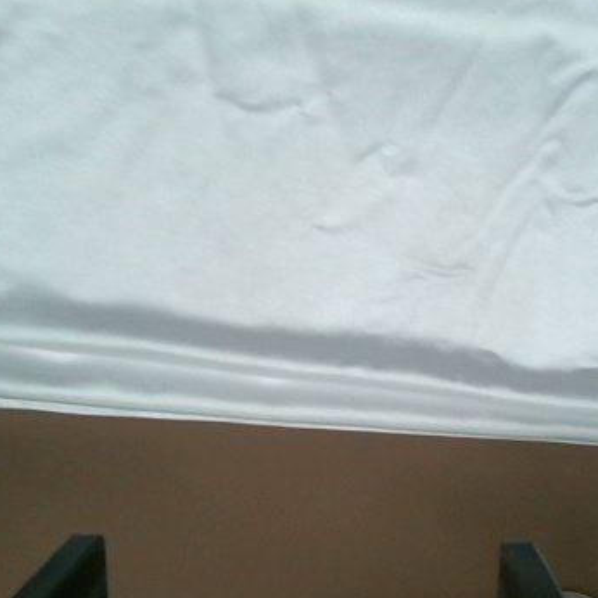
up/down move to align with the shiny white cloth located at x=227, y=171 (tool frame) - 14.0 centimetres up
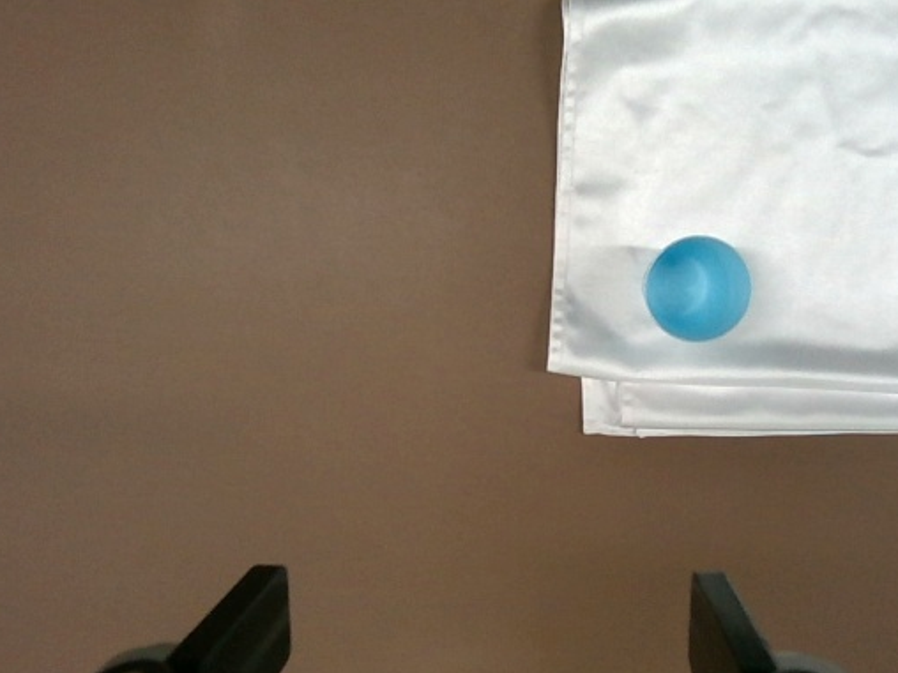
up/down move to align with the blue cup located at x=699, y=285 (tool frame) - 7.6 centimetres up
